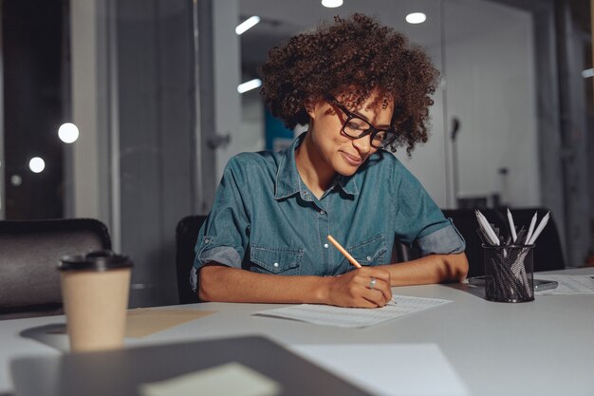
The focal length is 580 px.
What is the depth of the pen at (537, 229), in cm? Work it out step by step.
Edge pixels: (550, 212), (528, 245)
True size parallel to the image plane ≈ 7.7 cm
Size in the image = √((550 - 528)² + (245 - 212)²) = 40 px
Distance = focal length · true size / size in the image = 580 · 7.7 / 40 = 111.7 cm
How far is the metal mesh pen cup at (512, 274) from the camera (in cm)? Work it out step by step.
Edge pixels: (508, 245), (508, 302)
True size parallel to the image plane ≈ 10.7 cm
Size in the image = 302 - 245 = 57 px
Distance = focal length · true size / size in the image = 580 · 10.7 / 57 = 108.9 cm
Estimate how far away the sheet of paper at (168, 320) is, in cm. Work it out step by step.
Edge pixels: (126, 318), (214, 311)
True size parallel to the image plane ≈ 14.2 cm
Size in the image = √((214 - 126)² + (318 - 311)²) = 88 px
Distance = focal length · true size / size in the image = 580 · 14.2 / 88 = 93.6 cm
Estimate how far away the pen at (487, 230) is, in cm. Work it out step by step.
Edge pixels: (475, 211), (497, 246)
True size parallel to the image plane ≈ 8.1 cm
Size in the image = √((497 - 475)² + (246 - 211)²) = 41 px
Distance = focal length · true size / size in the image = 580 · 8.1 / 41 = 114.6 cm
